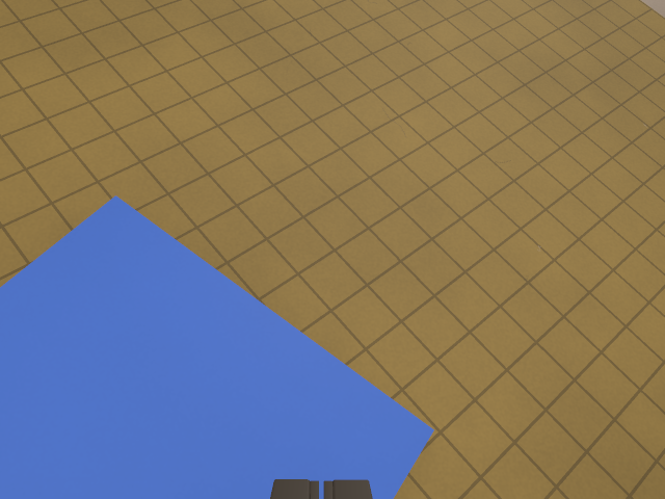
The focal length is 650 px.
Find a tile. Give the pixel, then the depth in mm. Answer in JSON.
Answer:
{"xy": [130, 388], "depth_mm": 121}

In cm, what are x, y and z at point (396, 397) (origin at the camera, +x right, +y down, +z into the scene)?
(1.3, 3.1, 13.6)

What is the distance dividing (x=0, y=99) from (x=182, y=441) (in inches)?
3.82

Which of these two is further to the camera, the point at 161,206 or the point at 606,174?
the point at 606,174

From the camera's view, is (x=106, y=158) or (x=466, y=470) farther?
(x=106, y=158)

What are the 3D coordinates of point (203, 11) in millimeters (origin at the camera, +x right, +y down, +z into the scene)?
(-38, -69, 189)

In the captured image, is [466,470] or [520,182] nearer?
[466,470]

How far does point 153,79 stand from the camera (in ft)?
0.559

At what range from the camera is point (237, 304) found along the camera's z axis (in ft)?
0.444

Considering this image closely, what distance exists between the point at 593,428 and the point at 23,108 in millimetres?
151

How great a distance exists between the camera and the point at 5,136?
0.150 meters

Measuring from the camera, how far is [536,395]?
0.144 m

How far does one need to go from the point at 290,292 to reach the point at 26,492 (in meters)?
0.064

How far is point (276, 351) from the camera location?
13.1 cm

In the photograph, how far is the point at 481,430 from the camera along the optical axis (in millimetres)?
137

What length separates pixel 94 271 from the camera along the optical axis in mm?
132

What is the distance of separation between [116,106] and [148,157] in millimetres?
18

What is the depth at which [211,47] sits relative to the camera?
182 millimetres
